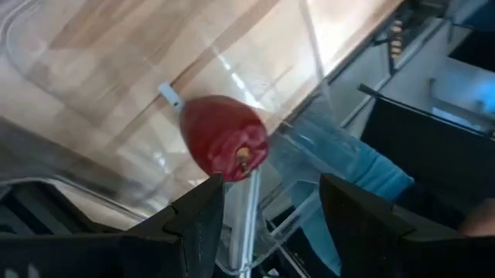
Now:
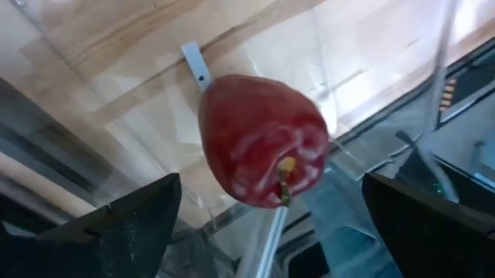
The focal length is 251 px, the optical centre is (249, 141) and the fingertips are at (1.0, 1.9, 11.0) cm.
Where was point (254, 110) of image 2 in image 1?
[216, 125]
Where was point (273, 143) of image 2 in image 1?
[231, 143]
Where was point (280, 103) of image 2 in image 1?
[230, 117]
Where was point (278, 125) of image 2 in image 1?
[231, 132]
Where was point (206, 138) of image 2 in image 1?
[191, 148]
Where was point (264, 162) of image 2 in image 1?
[228, 155]
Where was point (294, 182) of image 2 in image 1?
[250, 161]
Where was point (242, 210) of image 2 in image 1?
[228, 186]
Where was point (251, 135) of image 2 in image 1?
[217, 142]
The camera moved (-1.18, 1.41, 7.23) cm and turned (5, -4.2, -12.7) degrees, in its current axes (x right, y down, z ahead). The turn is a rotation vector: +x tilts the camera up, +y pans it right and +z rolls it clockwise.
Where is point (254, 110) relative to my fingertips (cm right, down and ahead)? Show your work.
In image 1: (216, 125)
Lens distortion: small
With the camera's turn undone = (216, 125) rotated by (-5, 4.2, 12.7) degrees = (236, 142)
Shift in y = 142 − 110 = 32 px
Pixels from centre = 142 − 141 = 1 px
Depth = (focal length × move down − pixels from centre × move ahead) / shift = (251 × 1.41 − 1 × 7.23) / 32 = (353.91 − 7.23) / 32 = 346.68 / 32 = 10.8 cm
Right of the camera = (x − centre x) × depth / focal length = (254 − 249) × 10.8 / 251 = 0.2 cm
Down from the camera = (y − centre y) × depth / focal length = (110 − 141) × 10.8 / 251 = -1.3 cm
From the fingertips = (right, down, depth) − fingertips = (0.2, -1.3, 10.8) − (1.0, 1.9, 11.0) = (-0.8, -3.2, -0.2) cm
Between the fingers? no
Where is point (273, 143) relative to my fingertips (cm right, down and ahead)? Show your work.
In image 1: (231, 143)
Lens distortion: small
With the camera's turn undone = (231, 143) rotated by (-5, 4.2, 12.7) degrees = (247, 163)
Shift in x = 247 − 273 = -26 px
Pixels from centre = 247 − 249 = -2 px
Depth = (focal length × move right − pixels from centre × move ahead) / shift = (251 × (-1.18) − (-2) × 7.23) / (-26) = (-296.18 − (-14.46)) / (-26) = -281.72 / (-26) = 10.8 cm
Right of the camera = (x − centre x) × depth / focal length = (273 − 249) × 10.8 / 251 = 1.0 cm
Down from the camera = (y − centre y) × depth / focal length = (143 − 141) × 10.8 / 251 = 0.1 cm
From the fingertips = (right, down, depth) − fingertips = (1.0, 0.1, 10.8) − (1.0, 1.9, 11.0) = (0.0, -1.8, -0.2) cm
Between the fingers? maybe
